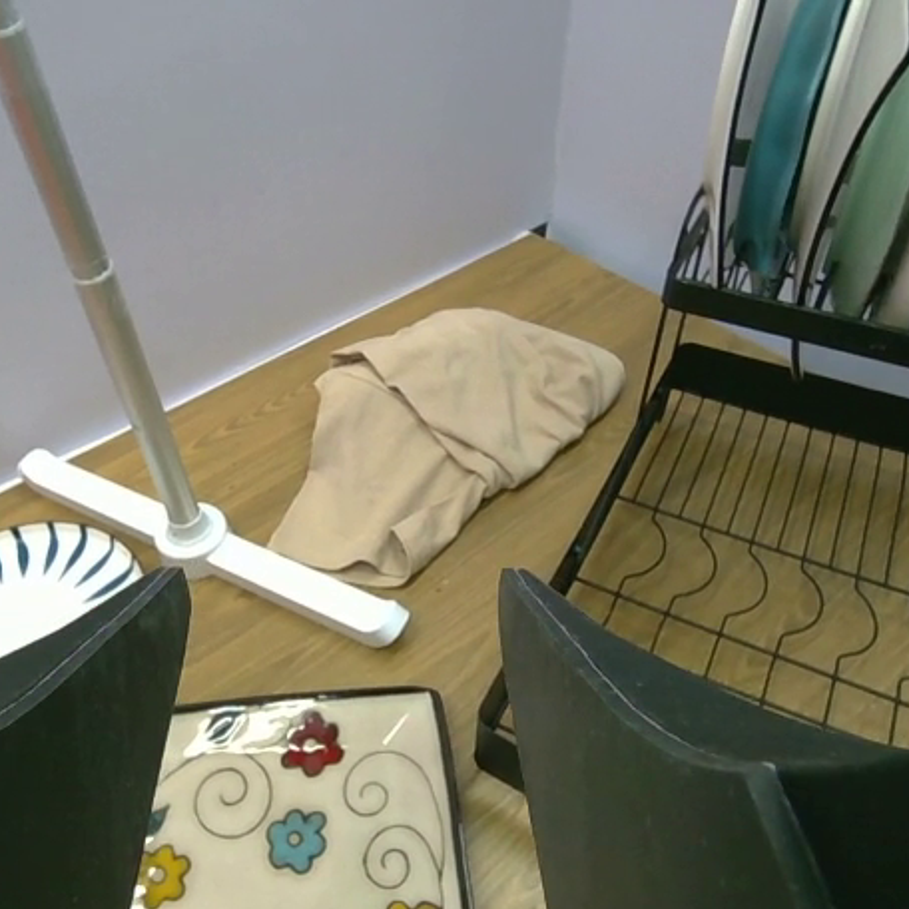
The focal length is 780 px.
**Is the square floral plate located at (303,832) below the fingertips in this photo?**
Yes.

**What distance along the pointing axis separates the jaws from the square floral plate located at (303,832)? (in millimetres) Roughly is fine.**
Close to 57 mm.

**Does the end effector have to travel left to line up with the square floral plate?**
yes

